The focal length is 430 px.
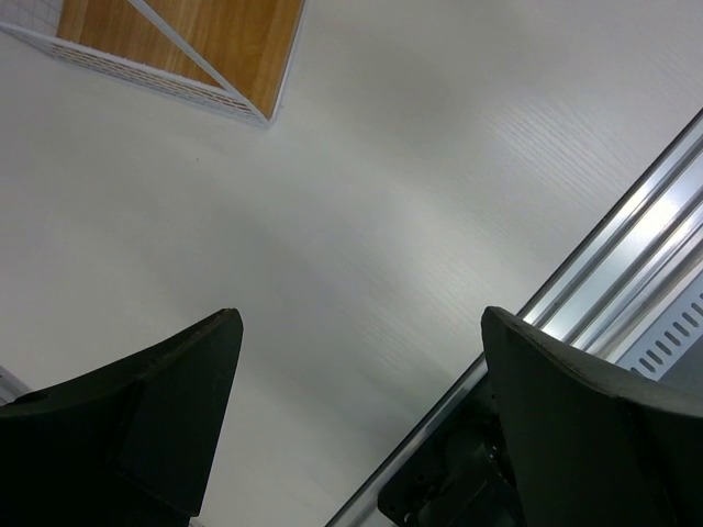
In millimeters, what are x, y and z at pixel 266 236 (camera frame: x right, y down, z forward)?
(-79, -24, 376)

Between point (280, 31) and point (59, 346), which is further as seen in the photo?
point (59, 346)

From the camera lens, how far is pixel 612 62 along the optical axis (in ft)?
1.158

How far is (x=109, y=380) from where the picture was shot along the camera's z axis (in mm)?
84

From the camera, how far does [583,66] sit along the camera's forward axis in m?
0.354

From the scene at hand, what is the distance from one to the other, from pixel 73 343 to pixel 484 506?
0.372m

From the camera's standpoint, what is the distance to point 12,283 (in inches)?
15.25

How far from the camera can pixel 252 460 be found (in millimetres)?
397

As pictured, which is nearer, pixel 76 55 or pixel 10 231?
pixel 76 55

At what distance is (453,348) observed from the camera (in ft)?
1.249

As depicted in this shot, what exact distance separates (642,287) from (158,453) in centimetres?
40.3

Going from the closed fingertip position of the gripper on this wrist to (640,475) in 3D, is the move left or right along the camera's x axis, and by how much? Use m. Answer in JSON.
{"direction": "right", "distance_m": 0.042}

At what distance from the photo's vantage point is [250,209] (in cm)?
37.4

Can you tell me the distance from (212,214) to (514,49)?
0.292 m

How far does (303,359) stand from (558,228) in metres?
0.251

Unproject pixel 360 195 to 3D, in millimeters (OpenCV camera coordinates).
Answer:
(3, -59, 370)

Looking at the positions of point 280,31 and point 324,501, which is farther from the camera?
point 324,501

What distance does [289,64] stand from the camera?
0.358 metres

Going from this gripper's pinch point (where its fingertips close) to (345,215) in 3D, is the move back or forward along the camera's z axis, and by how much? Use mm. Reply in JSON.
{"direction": "forward", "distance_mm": 223}

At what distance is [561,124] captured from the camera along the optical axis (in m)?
0.359

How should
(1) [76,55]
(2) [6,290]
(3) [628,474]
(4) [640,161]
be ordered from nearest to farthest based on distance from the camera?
1. (3) [628,474]
2. (1) [76,55]
3. (4) [640,161]
4. (2) [6,290]

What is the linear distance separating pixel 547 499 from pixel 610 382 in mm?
35

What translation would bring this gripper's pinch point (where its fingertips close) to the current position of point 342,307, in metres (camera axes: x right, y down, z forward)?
(-0.014, 0.019, 0.231)

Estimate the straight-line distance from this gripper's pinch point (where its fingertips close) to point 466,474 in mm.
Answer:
186

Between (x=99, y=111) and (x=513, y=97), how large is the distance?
356 millimetres

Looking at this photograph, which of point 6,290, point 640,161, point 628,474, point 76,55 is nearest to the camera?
point 628,474

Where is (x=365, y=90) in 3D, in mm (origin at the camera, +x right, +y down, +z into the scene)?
(7, -147, 361)
